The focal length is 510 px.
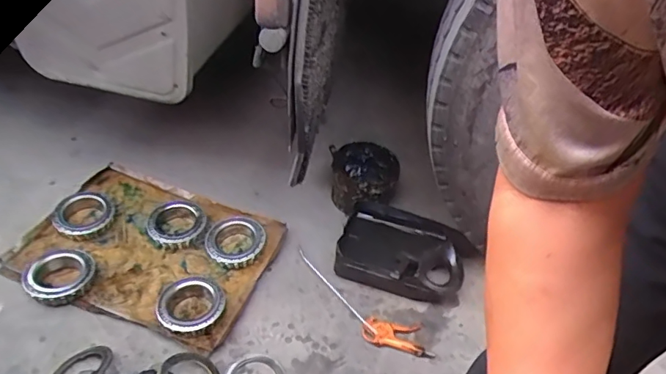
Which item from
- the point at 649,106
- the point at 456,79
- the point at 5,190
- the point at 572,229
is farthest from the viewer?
the point at 5,190

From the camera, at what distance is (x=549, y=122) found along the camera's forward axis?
0.278m

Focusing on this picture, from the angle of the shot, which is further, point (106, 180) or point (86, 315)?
point (106, 180)

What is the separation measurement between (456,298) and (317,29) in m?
0.679

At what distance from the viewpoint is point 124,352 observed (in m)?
1.002

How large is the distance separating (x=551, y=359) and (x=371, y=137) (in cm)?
141.5

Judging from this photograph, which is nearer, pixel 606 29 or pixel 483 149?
pixel 606 29

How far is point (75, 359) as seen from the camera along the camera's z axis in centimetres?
97.1

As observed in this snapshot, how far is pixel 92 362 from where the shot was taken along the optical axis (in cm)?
97.1

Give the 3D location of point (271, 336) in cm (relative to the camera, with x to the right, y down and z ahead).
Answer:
(-13.0, 31.9, 108.0)

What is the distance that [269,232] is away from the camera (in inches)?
48.91

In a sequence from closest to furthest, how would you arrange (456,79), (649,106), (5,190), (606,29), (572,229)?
(606,29)
(649,106)
(572,229)
(456,79)
(5,190)

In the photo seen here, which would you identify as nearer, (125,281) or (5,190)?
(125,281)

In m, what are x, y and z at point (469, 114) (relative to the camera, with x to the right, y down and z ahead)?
(0.246, -0.130, 0.910)

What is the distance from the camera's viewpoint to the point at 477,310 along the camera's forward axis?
116.6 cm

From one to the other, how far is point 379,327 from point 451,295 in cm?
20.4

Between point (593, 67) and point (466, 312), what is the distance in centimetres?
99.5

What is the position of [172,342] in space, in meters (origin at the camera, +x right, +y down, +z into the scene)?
(-0.331, 0.322, 1.046)

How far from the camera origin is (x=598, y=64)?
0.242 metres

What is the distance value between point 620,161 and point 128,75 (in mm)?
962

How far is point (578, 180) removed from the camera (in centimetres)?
29.3

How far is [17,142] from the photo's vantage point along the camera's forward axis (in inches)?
51.12

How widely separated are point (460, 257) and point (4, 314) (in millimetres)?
995
